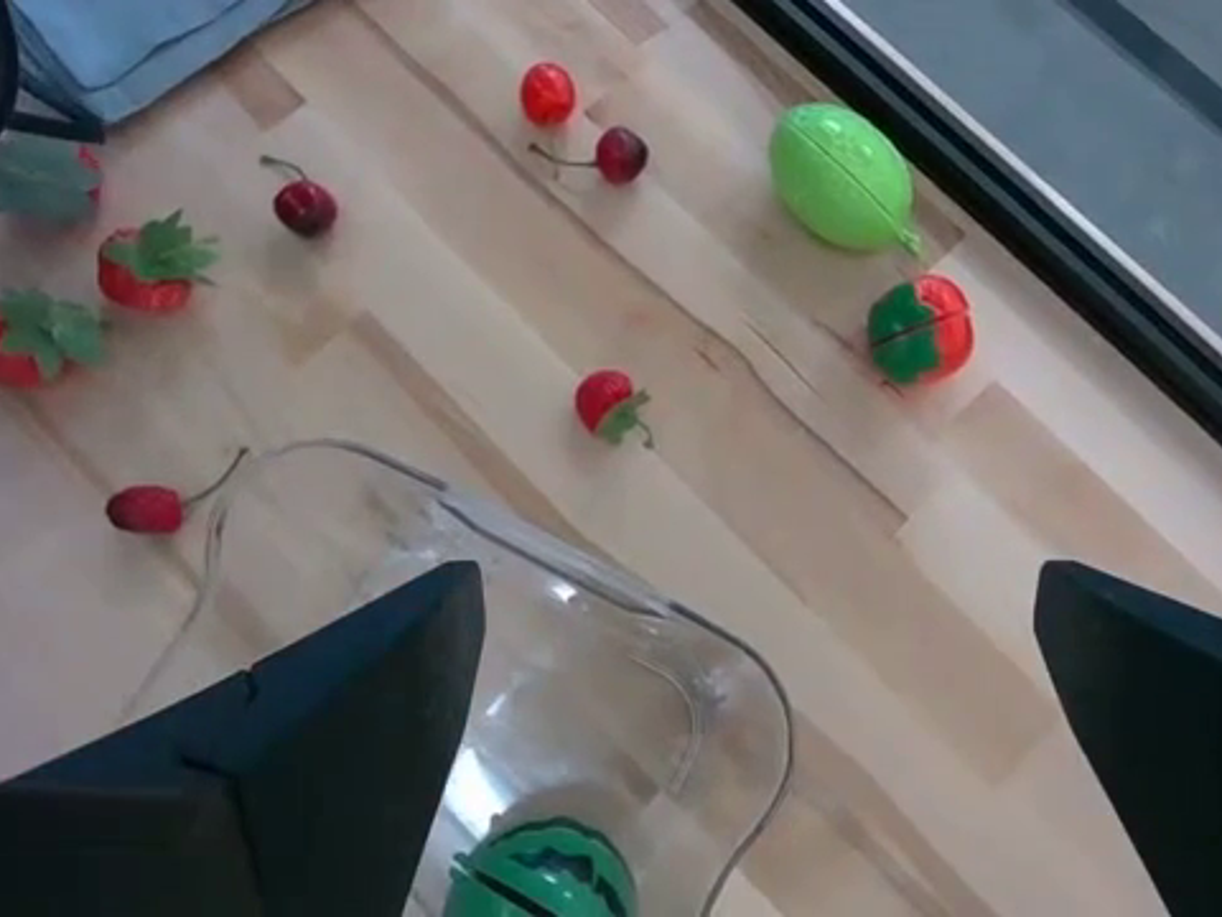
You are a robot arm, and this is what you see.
If the robot turns its camera a little to the left, does the grey cloth located at <113, 49> move toward the middle of the view?
A. yes
B. no
A.
Suppose the strawberry located at <154, 255> stays put and the red round fruit located at <922, 334> is blown toward it. Would the red round fruit located at <922, 334> drift to the right in the photo?
A. yes
B. no
B.
If a bug swapped left and right in a detector, which object would it wrongly call the left one, the strawberry located at <154, 255> or the red round fruit located at <922, 334>?
A. the red round fruit
B. the strawberry
A.
